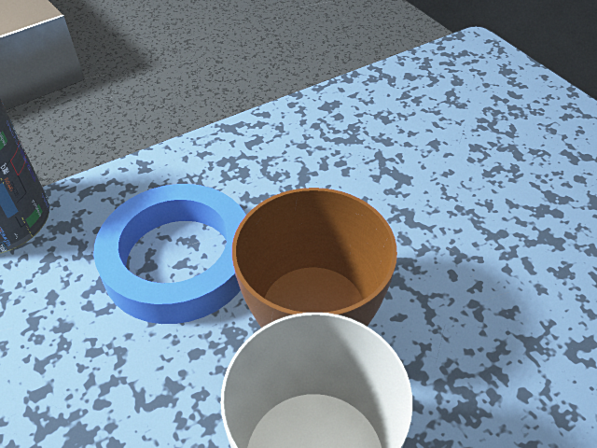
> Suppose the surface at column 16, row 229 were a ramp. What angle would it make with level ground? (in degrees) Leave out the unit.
90
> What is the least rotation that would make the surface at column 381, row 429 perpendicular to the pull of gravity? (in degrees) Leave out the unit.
86
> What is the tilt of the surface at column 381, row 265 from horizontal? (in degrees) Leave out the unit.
81
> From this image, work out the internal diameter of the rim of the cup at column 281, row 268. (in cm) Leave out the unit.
9.1
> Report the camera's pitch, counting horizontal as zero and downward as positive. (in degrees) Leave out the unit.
49
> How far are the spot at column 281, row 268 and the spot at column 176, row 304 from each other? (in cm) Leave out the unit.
7.5
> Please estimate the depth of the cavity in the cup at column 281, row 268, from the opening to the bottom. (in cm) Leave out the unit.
6.5
